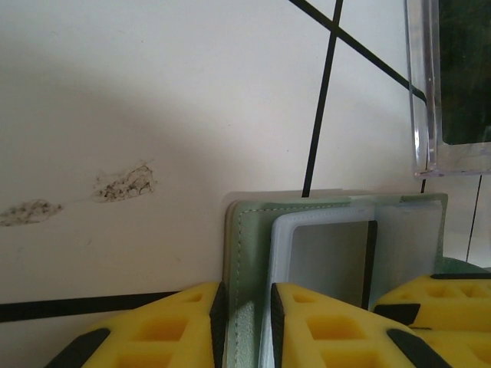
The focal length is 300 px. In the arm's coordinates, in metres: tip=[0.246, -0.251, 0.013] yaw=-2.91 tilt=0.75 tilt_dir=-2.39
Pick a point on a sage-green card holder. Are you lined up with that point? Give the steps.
Sage-green card holder: at (247, 230)
Going straight down, the gripper lands at: (240, 291)
Gap right in the image ≈ 0.003 m
Gap up in the image ≈ 0.020 m
Image right, in the arm's axes = (cos(yaw), sin(yaw)) = (cos(-2.91), sin(-2.91)) = (-0.973, -0.230)
Image up, in the arm's axes = (-sin(yaw), cos(yaw)) = (0.230, -0.973)
Move = gap right × image right + gap up × image up = 0.003 × (-0.973, -0.230) + 0.020 × (0.230, -0.973) = (0.002, -0.020) m
Target = tip + move = (0.246, -0.251) + (0.002, -0.020) = (0.248, -0.271) m
Distance to move = √(0.002² + (-0.020)²) = 0.02010 m
Lined up (within 0.02 m)? 0.02010 ≥ 0.02, so no
